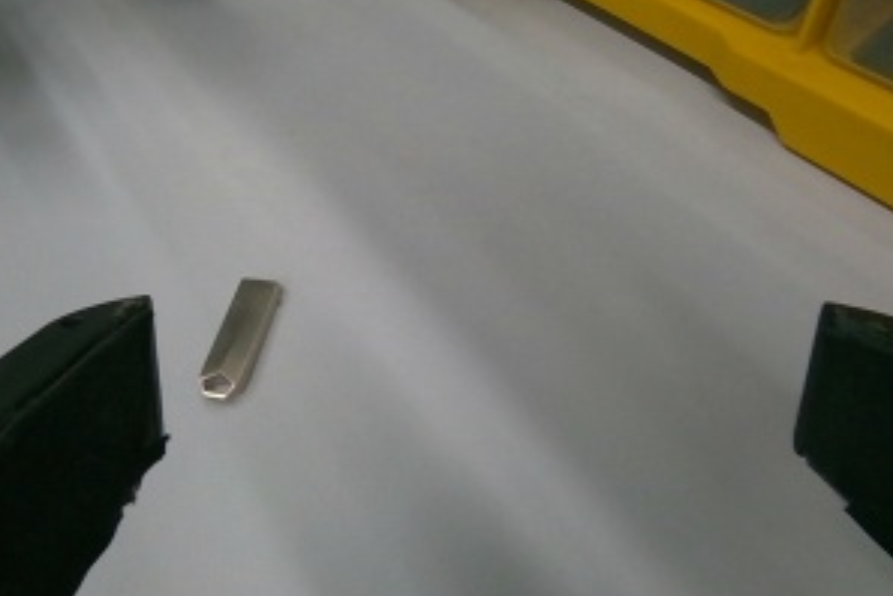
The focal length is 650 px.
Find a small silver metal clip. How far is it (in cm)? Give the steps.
Location: (251, 317)
Edge pixels: (215, 400), (266, 281)
Span in the image = sqrt((266 - 215)^2 + (400 - 281)^2) = 129 px
Actual span ≈ 3.8 cm
Depth = focal length * actual span / span in the image = 650 * 3.8 / 129 = 19.1 cm
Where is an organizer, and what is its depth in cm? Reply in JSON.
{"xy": [861, 13], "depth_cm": 17.7}
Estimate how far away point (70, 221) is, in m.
0.22
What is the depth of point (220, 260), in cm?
20.6
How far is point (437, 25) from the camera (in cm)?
26.3
